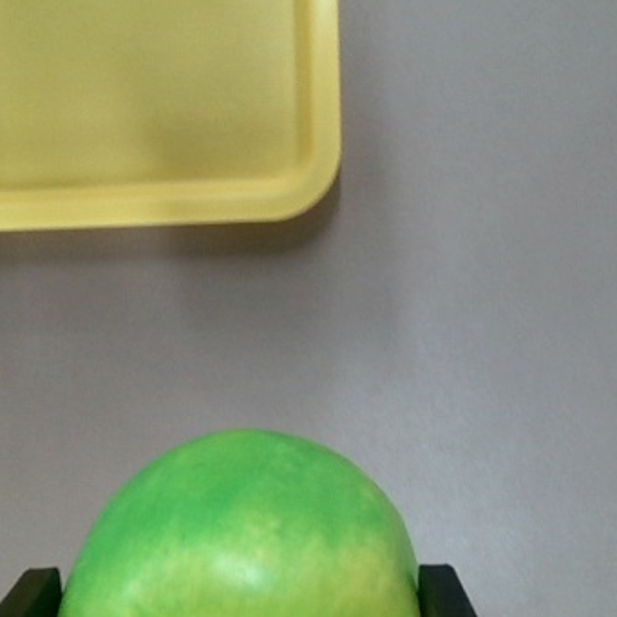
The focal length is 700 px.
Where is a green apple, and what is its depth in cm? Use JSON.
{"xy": [239, 614], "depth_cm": 11.8}
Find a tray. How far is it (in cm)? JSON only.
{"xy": [75, 58], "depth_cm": 38.8}
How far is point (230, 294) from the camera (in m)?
0.390
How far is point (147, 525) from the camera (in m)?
0.128
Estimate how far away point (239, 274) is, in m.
0.389
